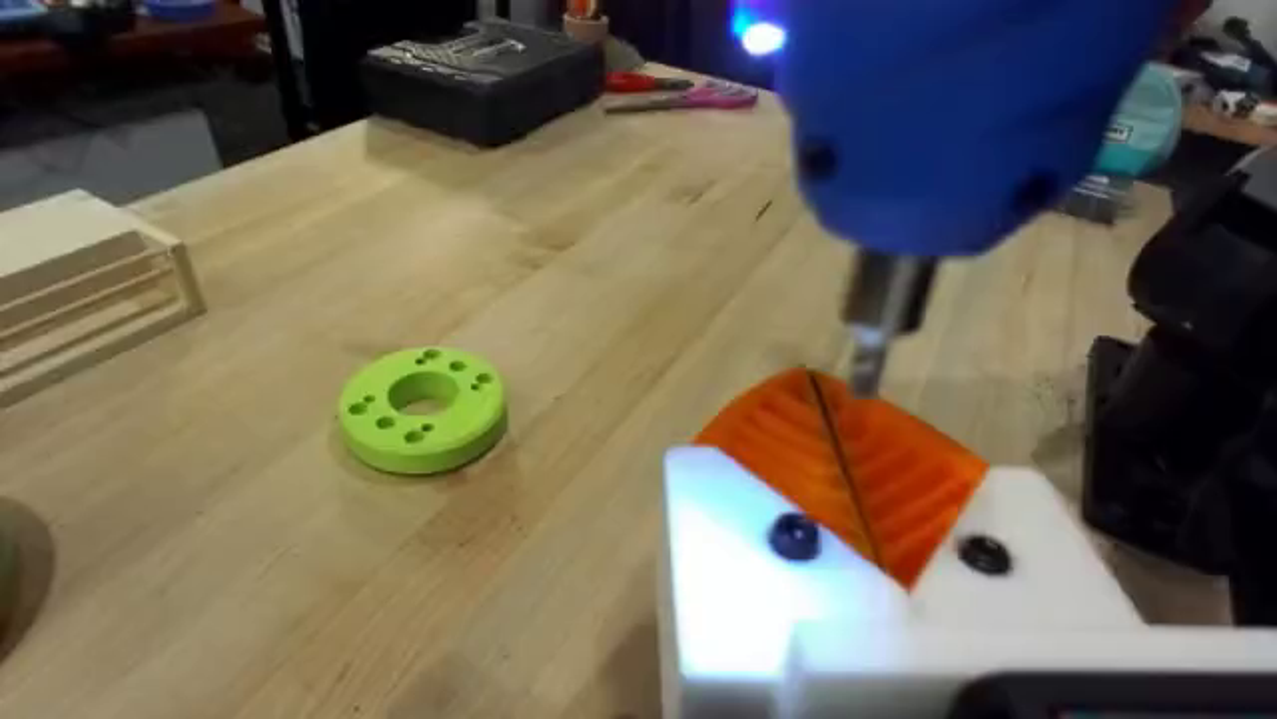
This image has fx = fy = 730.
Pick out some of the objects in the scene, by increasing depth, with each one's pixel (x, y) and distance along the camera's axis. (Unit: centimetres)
- lime green plastic disc: [431, 410], 41.4 cm
- wooden box: [84, 280], 42.5 cm
- black box: [495, 82], 69.6 cm
- red pliers: [615, 82], 88.8 cm
- pink handled scissors: [711, 94], 88.9 cm

